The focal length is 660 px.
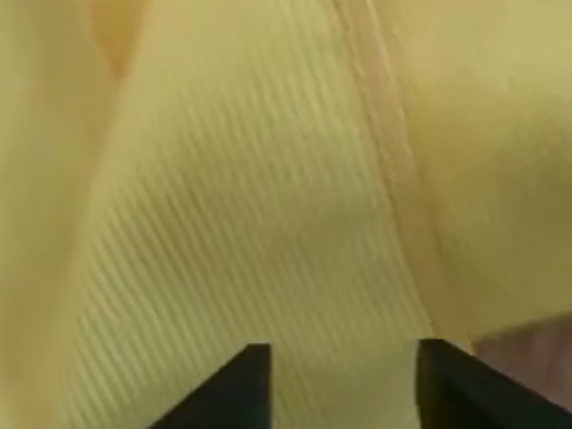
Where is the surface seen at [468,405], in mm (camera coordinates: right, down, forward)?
(23, 24, 81)

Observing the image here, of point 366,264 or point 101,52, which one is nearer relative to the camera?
point 366,264

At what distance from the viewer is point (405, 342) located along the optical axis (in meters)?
0.118

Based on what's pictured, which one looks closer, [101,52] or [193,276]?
[193,276]

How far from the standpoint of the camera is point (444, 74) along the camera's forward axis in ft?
0.372

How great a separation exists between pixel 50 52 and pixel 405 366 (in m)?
0.090

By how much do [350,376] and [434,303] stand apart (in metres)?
0.020

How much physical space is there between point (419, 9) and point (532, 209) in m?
0.040

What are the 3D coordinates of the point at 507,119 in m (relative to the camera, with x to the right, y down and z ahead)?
(0.037, -0.016, 0.111)

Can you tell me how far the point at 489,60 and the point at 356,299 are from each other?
46 millimetres

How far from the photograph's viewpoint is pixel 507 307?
0.121m

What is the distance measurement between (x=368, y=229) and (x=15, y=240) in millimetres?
64

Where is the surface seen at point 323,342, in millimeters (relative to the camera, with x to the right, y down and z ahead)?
(7, 22, 115)

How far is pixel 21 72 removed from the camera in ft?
0.420

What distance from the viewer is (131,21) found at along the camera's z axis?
0.435 feet

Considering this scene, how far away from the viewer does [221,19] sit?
0.110 m

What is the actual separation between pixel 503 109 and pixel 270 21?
4.1cm

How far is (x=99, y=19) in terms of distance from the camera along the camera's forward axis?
0.134m

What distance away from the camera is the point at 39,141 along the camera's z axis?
125 mm

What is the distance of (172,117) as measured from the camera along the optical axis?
4.27 inches
